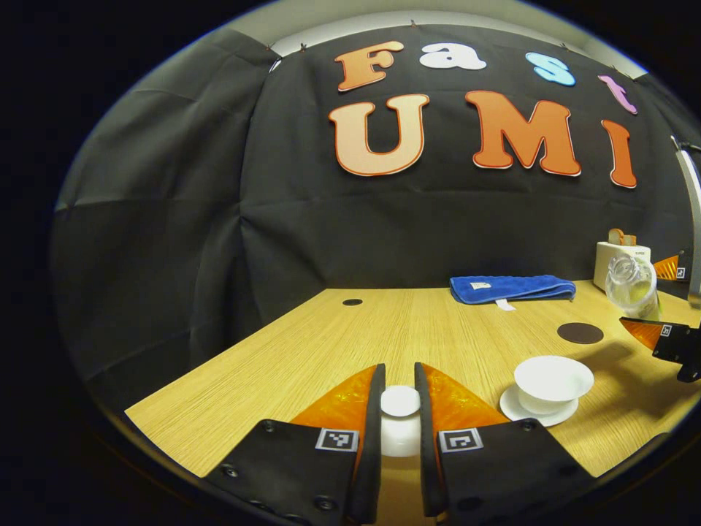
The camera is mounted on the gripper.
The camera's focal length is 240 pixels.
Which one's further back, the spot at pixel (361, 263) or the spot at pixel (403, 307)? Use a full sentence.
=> Looking at the spot at pixel (361, 263) and the spot at pixel (403, 307), the one further back is the spot at pixel (361, 263).
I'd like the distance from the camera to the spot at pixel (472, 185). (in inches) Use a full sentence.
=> The distance between the camera and the spot at pixel (472, 185) comes out to 23.2 inches.
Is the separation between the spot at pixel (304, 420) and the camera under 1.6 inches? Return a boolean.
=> False
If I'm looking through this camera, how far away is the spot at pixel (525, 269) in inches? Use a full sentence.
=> The spot at pixel (525, 269) sits 23.5 inches from the camera.
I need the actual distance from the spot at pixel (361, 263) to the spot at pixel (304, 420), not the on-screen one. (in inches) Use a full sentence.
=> A straight line from the spot at pixel (361, 263) to the spot at pixel (304, 420) would be 27.5 inches long.
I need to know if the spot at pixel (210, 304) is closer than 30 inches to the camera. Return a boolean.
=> True
